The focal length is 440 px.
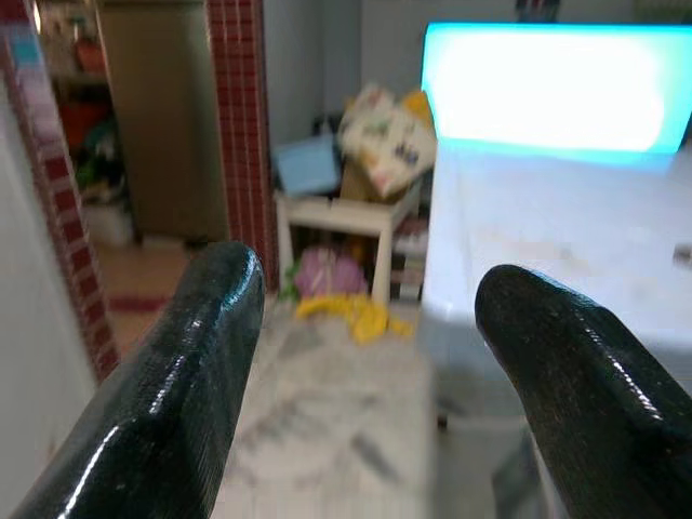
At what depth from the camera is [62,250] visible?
0.678m

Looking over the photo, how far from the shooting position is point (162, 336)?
6.6 cm

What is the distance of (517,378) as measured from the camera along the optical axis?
8.8cm

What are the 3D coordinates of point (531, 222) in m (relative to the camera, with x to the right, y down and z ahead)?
(0.195, -0.039, 0.463)

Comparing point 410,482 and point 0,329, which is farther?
point 410,482

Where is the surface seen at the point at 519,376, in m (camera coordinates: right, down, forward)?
(0.034, 0.024, 0.087)

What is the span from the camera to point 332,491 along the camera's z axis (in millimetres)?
923

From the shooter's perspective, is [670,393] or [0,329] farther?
[0,329]

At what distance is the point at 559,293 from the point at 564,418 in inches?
0.91

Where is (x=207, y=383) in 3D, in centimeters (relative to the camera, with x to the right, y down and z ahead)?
(-2.1, 1.9, 6.5)

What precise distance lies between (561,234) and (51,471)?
1.496 ft

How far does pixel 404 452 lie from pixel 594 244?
2.485 feet

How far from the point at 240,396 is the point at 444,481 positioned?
3.263 feet

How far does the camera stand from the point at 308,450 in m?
1.011

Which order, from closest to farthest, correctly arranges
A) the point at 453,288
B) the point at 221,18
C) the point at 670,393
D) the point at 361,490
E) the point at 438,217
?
1. the point at 670,393
2. the point at 453,288
3. the point at 438,217
4. the point at 361,490
5. the point at 221,18

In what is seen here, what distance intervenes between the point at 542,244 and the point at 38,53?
2.274ft

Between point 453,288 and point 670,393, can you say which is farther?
point 453,288

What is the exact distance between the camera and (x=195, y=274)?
84 mm

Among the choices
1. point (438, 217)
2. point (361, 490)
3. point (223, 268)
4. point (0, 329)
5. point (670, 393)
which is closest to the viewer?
point (670, 393)

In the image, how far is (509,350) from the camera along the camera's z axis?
9.1cm

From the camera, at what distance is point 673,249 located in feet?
1.329

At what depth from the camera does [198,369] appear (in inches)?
2.46
